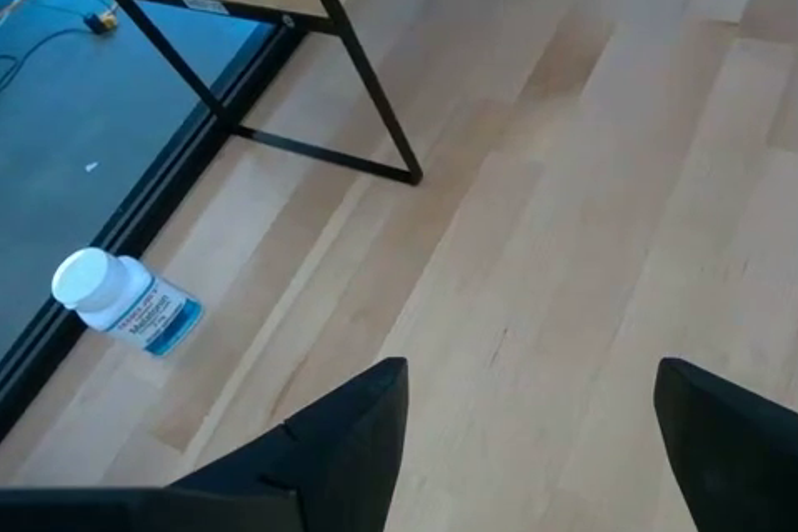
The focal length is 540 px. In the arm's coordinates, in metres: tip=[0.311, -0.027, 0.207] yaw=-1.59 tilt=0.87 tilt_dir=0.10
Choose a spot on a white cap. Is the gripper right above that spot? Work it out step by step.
White cap: at (89, 274)
Going straight down, the gripper lands at: (560, 522)
Offset right in the image ≈ -0.283 m
Offset up in the image ≈ 0.143 m
Image right, in the arm's axes = (cos(yaw), sin(yaw)) = (cos(-1.59), sin(-1.59)) = (-0.019, -1.000)
Image up, in the arm's axes = (-sin(yaw), cos(yaw)) = (1.000, -0.019)
Move = offset right × image right + offset up × image up = -0.283 × (-0.019, -1.000) + 0.143 × (1.000, -0.019) = (0.148, 0.280) m
New position = tip + move = (0.311, -0.027) + (0.148, 0.280) = (0.459, 0.253) m
Length of the move = √(0.148² + 0.280²) = 0.317 m
Lined up (within 0.02 m)? 0.317 ≥ 0.02, so no
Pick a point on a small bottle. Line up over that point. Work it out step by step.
Small bottle: at (130, 306)
Going straight down, the gripper lands at: (560, 522)
Offset right in the image ≈ -0.273 m
Offset up in the image ≈ 0.134 m
Image right, in the arm's axes = (cos(yaw), sin(yaw)) = (cos(-1.59), sin(-1.59)) = (-0.019, -1.000)
Image up, in the arm's axes = (-sin(yaw), cos(yaw)) = (1.000, -0.019)
Move = offset right × image right + offset up × image up = -0.273 × (-0.019, -1.000) + 0.134 × (1.000, -0.019) = (0.139, 0.270) m
New position = tip + move = (0.311, -0.027) + (0.139, 0.270) = (0.450, 0.243) m
Length of the move = √(0.139² + 0.270²) = 0.304 m
Lined up before the move (within 0.02 m)? 0.304 ≥ 0.02, so no
